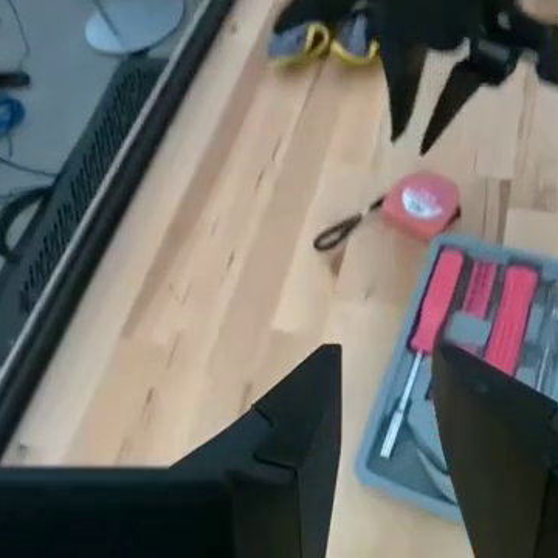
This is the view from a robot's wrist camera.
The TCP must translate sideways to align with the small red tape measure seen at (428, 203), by 62 mm to the right.
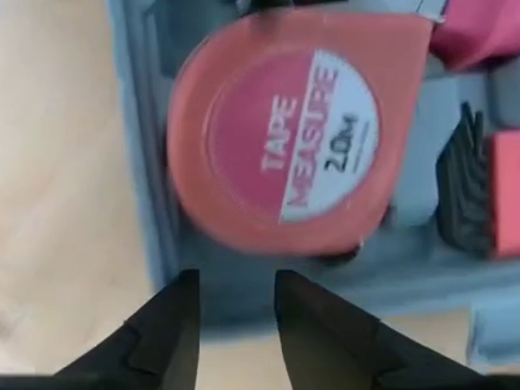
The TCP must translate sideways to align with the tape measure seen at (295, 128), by 12 mm to the right.
